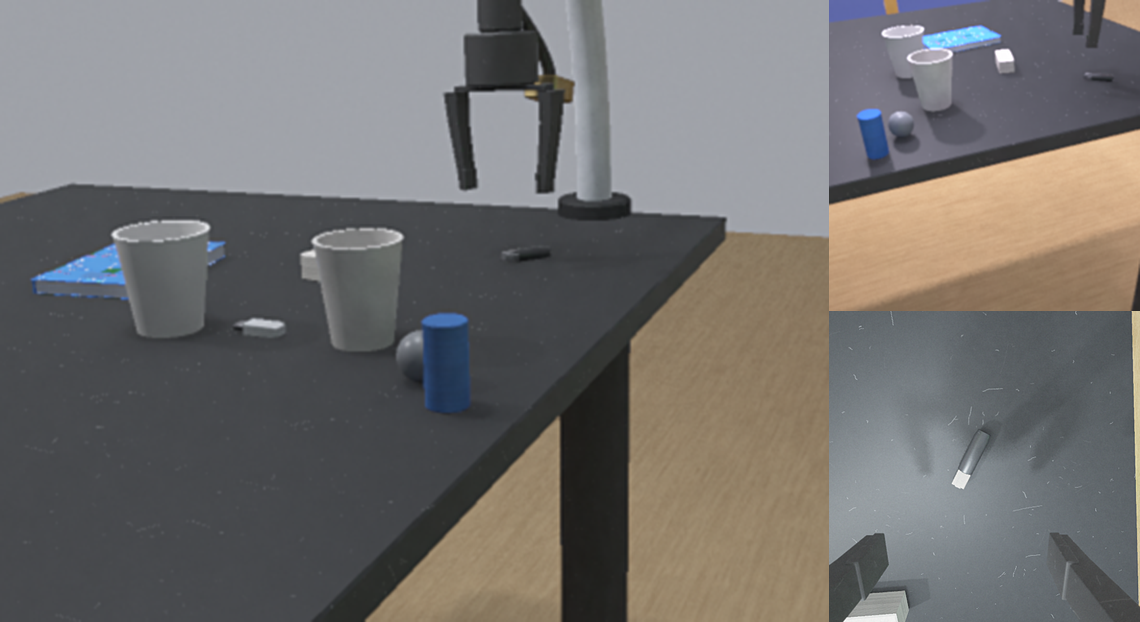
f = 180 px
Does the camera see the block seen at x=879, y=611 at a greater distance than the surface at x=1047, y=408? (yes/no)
yes
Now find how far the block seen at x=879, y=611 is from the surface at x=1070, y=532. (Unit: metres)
Roughly 0.21 m in a straight line.
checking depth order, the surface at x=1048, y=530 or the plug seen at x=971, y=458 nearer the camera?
Closer: the plug seen at x=971, y=458
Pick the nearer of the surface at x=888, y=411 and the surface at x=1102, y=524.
The surface at x=888, y=411, by the look of it.
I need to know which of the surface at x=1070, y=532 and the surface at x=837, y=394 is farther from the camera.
That would be the surface at x=1070, y=532.
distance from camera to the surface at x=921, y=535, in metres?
It's about 0.19 m away.
